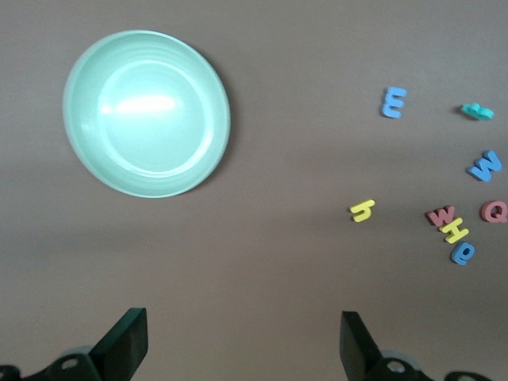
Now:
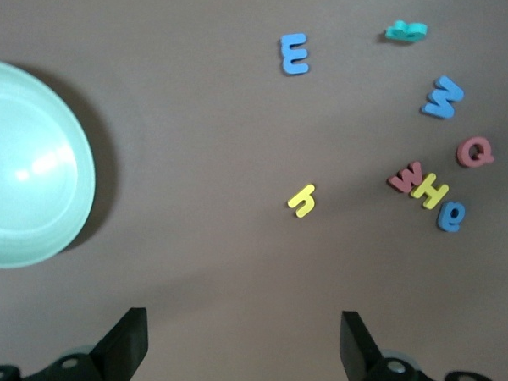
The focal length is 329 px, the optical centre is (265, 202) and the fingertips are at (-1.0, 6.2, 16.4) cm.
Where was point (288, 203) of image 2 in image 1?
[350, 208]
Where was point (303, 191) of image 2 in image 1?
[365, 203]
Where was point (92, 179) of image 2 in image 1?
[222, 146]
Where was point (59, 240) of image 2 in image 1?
[180, 184]
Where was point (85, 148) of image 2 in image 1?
[224, 120]
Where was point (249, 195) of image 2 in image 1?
[324, 194]
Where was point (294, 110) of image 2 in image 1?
[378, 142]
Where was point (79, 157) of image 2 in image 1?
[217, 126]
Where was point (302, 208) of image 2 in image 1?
[360, 216]
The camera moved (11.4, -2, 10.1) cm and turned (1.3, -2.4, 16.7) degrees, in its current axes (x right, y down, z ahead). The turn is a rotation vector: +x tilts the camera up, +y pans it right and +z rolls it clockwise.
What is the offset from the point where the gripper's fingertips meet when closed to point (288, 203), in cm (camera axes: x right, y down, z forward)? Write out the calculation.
In image 1: (350, 208)
Lens distortion: small
With the camera's turn undone = (350, 208) rotated by (-1.3, 2.4, -16.7) degrees = (364, 188)
Parallax in x = 364 - 288 = 76 px
Pixels from centre = 364 - 265 = 99 px
Depth = (focal length * move right - pixels from centre * move ahead) / parallax = (329 * 11.4 - 99 * 10.1) / 76 = (3750.6 - 999.9) / 76 = 2750.7 / 76 = 36.2 cm
Right of the camera = (x - centre x) * depth / focal length = (288 - 265) * 36.2 / 329 = 2.5 cm
Down from the camera = (y - centre y) * depth / focal length = (203 - 202) * 36.2 / 329 = 0.1 cm
Offset = (right, down, depth) - fingertips = (2.5, 0.1, 36.2) - (-1.0, 6.2, 16.4) = (3.5, -6.1, 19.8) cm
Between the fingers? no
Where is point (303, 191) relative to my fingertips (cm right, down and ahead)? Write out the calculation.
In image 1: (365, 203)
Lens distortion: small
With the camera's turn undone = (365, 203) rotated by (-1.3, 2.4, -16.7) degrees = (377, 179)
Parallax in x = 377 - 303 = 74 px
Pixels from centre = 377 - 265 = 112 px
Depth = (focal length * move right - pixels from centre * move ahead) / parallax = (329 * 11.4 - 112 * 10.1) / 74 = (3750.6 - 1131.2) / 74 = 2619.4 / 74 = 35.4 cm
Right of the camera = (x - centre x) * depth / focal length = (303 - 265) * 35.4 / 329 = 4.1 cm
Down from the camera = (y - centre y) * depth / focal length = (191 - 202) * 35.4 / 329 = -1.2 cm
Offset = (right, down, depth) - fingertips = (4.1, -1.2, 35.4) - (-1.0, 6.2, 16.4) = (5.1, -7.4, 19.0) cm
Between the fingers? no
